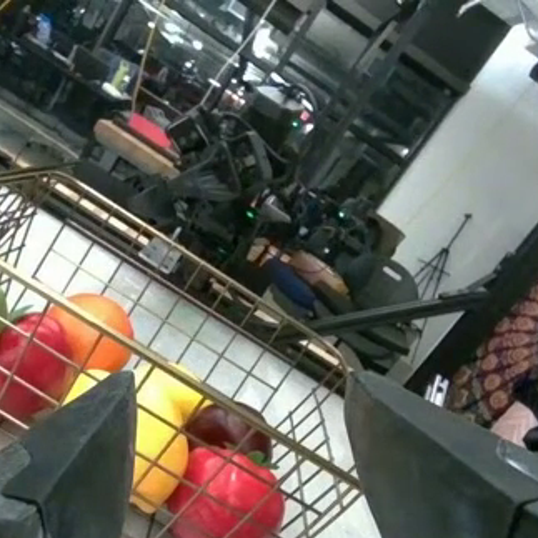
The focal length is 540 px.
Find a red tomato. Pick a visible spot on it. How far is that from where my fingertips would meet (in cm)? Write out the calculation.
Where the fingertips would meet: at (241, 400), depth ~ 11.0 cm
Red tomato: at (210, 510), depth ~ 30.3 cm
Ahead = object depth - fingertip depth = 30.3 - 11.0 = 19.3 cm
Right of the fingertips ~ 0.0 cm
Down from the fingertips ~ 9.6 cm
Total distance = sqrt(ahead**2 + right**2 + down**2) = sqrt(19.3**2 + 0.0**2 + 9.6**2) = 21.6 cm
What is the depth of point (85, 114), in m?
4.069
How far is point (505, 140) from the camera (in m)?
4.059
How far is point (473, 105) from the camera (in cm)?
403.3
